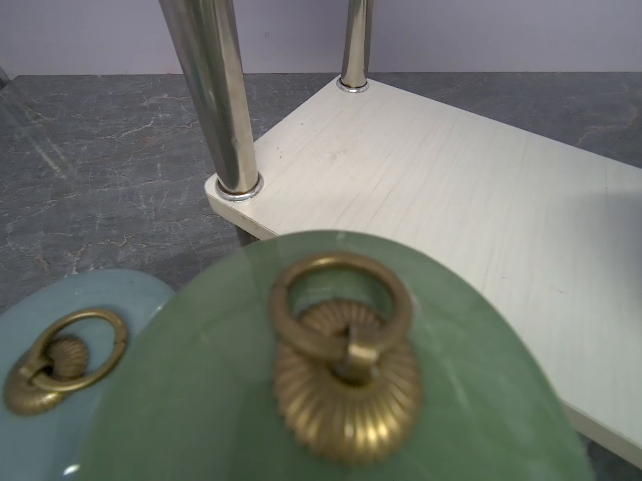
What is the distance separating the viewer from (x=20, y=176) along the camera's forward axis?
0.260 m

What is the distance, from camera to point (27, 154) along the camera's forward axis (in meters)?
0.278

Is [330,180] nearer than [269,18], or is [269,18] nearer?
[330,180]

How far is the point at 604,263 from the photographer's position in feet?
0.507

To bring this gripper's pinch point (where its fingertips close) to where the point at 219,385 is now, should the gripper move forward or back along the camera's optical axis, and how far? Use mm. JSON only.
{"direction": "back", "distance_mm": 43}

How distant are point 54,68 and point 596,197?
643mm

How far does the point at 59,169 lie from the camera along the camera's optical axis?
0.268m

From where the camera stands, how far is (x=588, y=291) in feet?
0.472

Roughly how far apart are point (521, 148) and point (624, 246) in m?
0.090

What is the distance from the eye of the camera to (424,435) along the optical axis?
0.233ft

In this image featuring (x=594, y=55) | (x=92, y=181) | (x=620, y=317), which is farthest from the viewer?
(x=594, y=55)

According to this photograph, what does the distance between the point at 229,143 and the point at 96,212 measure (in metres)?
0.181

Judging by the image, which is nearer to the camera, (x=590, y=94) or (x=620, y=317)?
(x=620, y=317)

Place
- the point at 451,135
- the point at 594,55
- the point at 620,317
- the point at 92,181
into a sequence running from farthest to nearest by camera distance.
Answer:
1. the point at 594,55
2. the point at 92,181
3. the point at 451,135
4. the point at 620,317

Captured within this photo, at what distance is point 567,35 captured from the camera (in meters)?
0.436

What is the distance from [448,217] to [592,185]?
0.386 feet

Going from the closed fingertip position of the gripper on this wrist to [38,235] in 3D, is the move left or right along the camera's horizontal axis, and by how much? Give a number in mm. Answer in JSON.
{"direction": "left", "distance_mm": 235}

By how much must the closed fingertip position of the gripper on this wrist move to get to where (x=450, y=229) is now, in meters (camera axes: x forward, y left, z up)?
(0.067, -0.079, 0.056)

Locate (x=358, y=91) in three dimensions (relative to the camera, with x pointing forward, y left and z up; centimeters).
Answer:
(25.2, -3.5, 13.0)

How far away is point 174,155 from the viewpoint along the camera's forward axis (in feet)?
0.945

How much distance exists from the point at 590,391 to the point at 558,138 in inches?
13.49

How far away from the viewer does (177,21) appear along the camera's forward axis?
0.334 ft

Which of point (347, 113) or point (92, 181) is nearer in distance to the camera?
point (347, 113)

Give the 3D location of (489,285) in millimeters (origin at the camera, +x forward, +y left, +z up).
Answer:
(143, -88, -22)

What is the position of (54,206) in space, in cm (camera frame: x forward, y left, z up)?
(24.1, 24.2, 2.9)

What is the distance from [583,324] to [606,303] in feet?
0.072

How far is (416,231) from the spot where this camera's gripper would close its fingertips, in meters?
0.102
